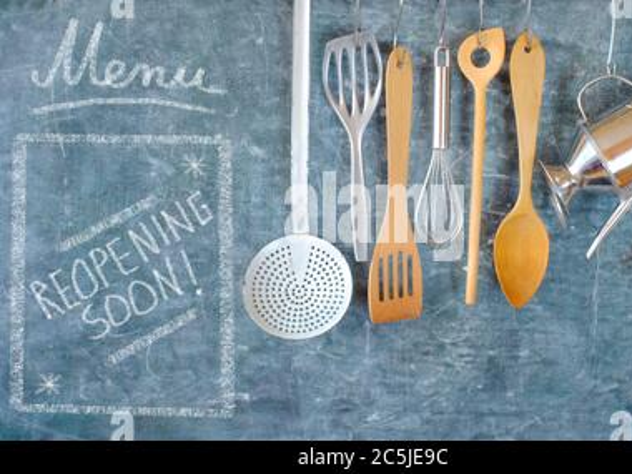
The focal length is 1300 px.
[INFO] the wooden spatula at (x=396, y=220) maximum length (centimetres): 29.9
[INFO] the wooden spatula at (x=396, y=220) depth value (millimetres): 1434
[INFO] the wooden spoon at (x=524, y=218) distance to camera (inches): 56.2
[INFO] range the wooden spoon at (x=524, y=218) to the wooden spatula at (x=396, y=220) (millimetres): 140
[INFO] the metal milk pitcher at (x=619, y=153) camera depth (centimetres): 137.8
